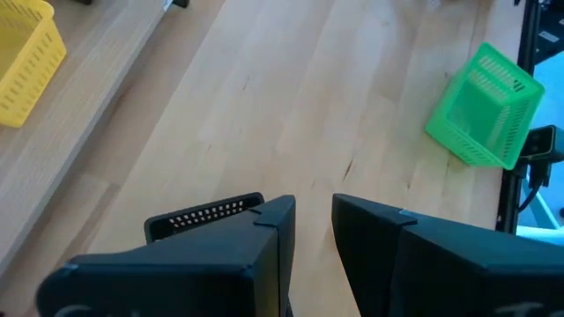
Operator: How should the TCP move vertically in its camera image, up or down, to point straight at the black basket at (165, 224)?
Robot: Down.
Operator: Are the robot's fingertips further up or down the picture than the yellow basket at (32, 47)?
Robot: Down.
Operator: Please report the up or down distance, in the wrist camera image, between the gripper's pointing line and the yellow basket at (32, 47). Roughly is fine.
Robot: Up: 6cm.
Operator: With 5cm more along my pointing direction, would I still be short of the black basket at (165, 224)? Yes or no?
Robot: Yes.
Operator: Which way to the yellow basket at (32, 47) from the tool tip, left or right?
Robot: Left.
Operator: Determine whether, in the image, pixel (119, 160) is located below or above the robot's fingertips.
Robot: Above.
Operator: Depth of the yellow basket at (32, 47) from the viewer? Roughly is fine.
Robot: About 24cm.
